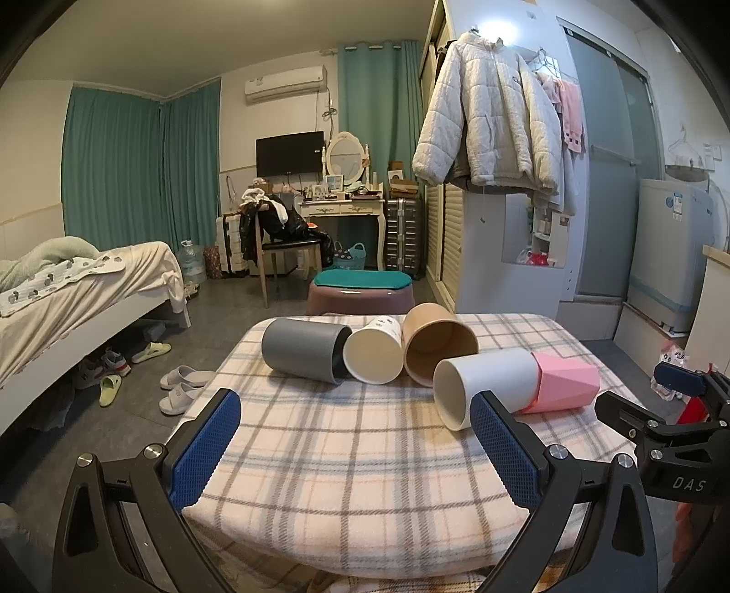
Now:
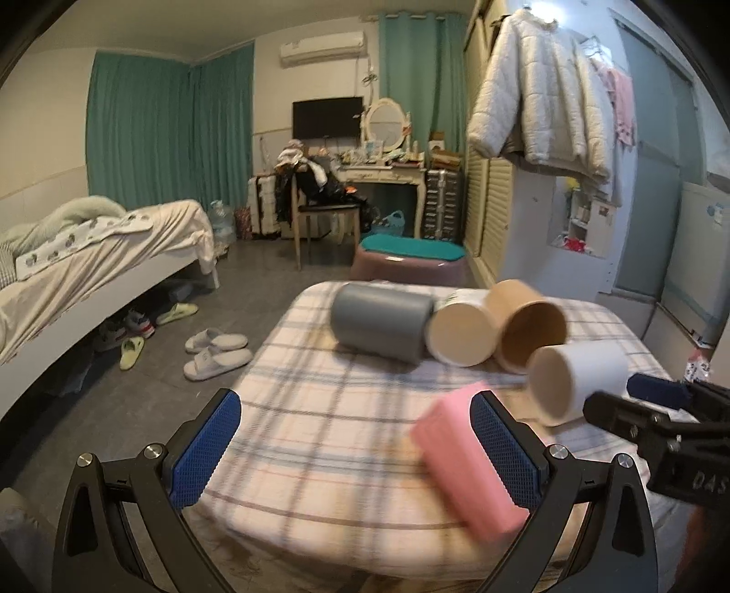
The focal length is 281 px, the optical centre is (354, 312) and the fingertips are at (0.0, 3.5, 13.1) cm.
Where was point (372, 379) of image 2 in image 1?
[297, 397]
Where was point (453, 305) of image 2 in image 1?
[362, 331]
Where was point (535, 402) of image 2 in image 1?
[442, 411]
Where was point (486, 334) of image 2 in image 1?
[396, 353]
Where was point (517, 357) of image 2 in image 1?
[427, 372]
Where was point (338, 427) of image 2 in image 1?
[265, 435]
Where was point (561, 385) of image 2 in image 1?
[458, 394]
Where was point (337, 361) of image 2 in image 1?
[270, 384]
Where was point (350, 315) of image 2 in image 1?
[275, 344]
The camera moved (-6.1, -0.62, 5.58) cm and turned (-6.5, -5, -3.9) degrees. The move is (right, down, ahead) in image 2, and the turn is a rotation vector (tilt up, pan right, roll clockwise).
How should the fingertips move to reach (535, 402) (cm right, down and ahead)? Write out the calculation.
In image 1: (442, 411)
Lens distortion: too large to triangulate
Depth by eye ~ 21.6 cm
Right of the camera ~ 17.2 cm
Down from the camera ~ 8.6 cm
From the fingertips = (right, down, depth) - fingertips = (17.2, 8.6, 21.6) - (0.0, 3.5, 13.1) = (17.2, 5.1, 8.5) cm
Between the fingers? no
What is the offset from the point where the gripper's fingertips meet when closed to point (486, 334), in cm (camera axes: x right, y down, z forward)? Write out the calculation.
In image 1: (396, 353)
Lens distortion: too large to triangulate
Depth by eye ~ 25.7 cm
Right of the camera ~ 13.1 cm
Down from the camera ~ 2.2 cm
From the fingertips = (right, down, depth) - fingertips = (13.1, 2.2, 25.7) - (0.0, 3.5, 13.1) = (13.1, -1.3, 12.6) cm
Between the fingers? no
